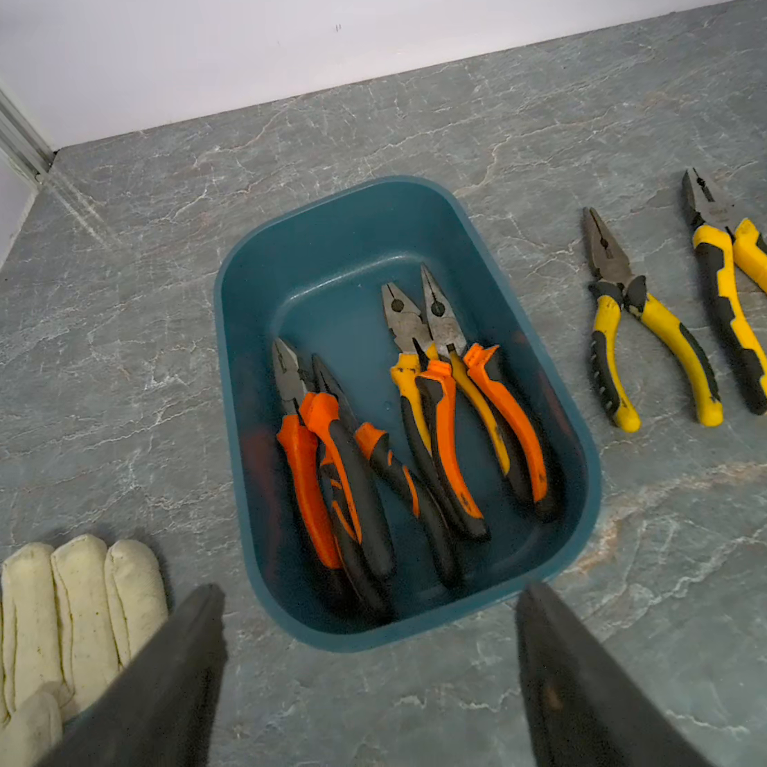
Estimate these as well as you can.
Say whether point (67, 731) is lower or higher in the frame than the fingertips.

Lower.

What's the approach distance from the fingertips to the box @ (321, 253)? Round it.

27 cm.

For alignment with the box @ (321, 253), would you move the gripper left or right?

Left.

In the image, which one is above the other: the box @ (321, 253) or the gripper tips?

The box @ (321, 253).

